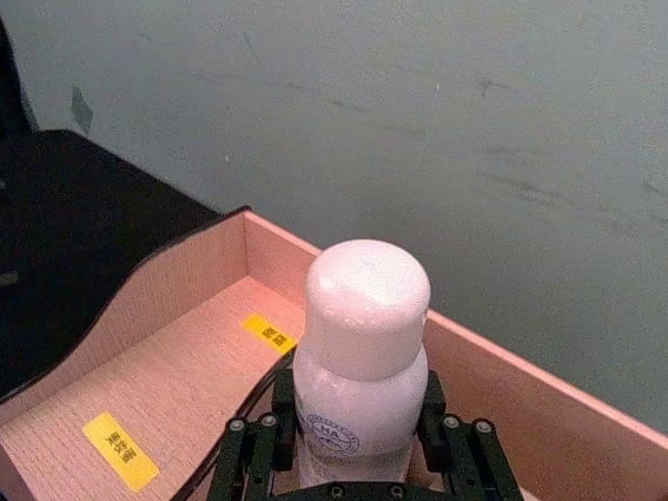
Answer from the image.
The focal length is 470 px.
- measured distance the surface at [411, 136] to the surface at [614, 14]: 0.146 metres
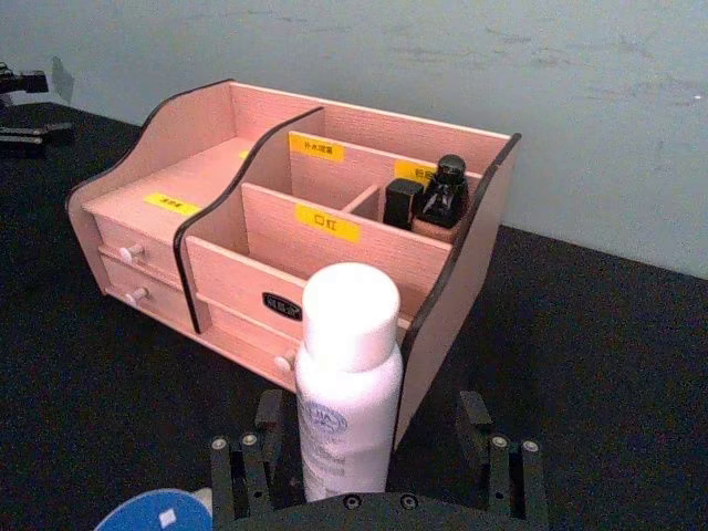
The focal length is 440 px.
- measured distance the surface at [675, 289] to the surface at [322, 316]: 0.389 metres
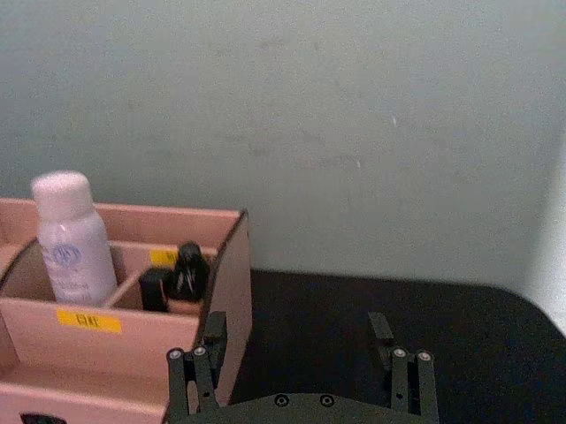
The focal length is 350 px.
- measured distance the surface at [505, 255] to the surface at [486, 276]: 0.036 metres
